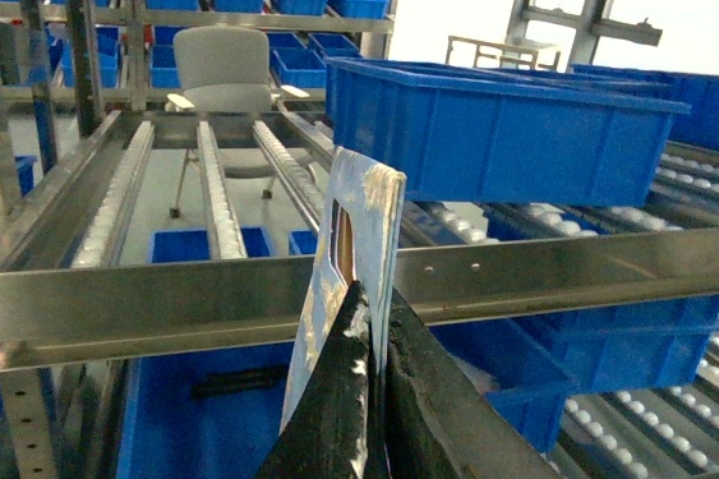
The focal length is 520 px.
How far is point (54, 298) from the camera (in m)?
0.491
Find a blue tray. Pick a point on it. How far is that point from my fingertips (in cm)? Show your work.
Where the fingertips would meet: pixel (368, 301), depth ≈ 10.0 cm
Blue tray: pixel (507, 121), depth ≈ 73.0 cm
Ahead = object depth − fingertip depth = 73.0 − 10.0 = 63.0 cm
Right of the fingertips ≈ 25.1 cm
Down from the fingertips ≈ -11.2 cm
Distance = √(ahead² + right² + down²) = √(63.0² + 25.1² + (-11.2)²) = 68.7 cm
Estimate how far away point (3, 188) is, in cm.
57.9
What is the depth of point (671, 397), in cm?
123.7
